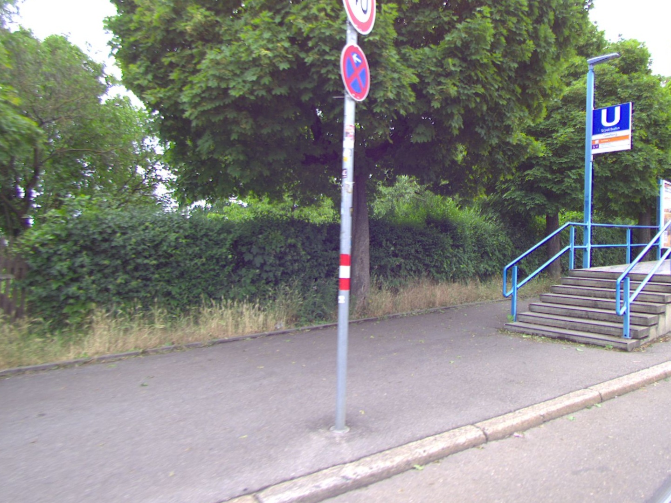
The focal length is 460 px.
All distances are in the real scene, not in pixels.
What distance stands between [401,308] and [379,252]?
1.35 meters

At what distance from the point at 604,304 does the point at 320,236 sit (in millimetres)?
4898

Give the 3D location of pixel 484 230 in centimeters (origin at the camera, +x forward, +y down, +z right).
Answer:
(1229, -55, 400)

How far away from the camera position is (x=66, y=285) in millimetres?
6068

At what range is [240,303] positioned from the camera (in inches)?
303

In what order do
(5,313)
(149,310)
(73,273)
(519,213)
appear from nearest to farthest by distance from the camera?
(5,313)
(73,273)
(149,310)
(519,213)

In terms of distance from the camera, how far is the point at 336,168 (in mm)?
8340

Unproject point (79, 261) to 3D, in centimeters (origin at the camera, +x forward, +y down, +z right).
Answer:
(608, 12, -332)

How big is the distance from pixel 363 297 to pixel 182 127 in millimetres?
4182

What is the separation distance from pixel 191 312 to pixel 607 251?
1586 cm

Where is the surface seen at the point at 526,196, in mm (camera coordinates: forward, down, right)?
(12072, -1392, 5042)

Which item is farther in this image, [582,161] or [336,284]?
[582,161]

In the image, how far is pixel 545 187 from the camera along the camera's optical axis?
469 inches

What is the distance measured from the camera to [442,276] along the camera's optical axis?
10931 millimetres

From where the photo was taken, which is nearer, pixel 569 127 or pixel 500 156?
pixel 500 156

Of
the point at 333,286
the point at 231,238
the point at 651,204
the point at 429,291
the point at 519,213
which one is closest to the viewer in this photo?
the point at 231,238

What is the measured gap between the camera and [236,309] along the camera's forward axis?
7497 millimetres

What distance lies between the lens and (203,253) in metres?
7.23

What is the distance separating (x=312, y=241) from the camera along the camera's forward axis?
8723mm

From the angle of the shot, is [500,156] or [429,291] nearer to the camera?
[500,156]

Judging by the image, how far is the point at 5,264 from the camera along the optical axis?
595 cm

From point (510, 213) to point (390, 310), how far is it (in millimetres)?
7672

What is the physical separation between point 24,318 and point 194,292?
2.16m
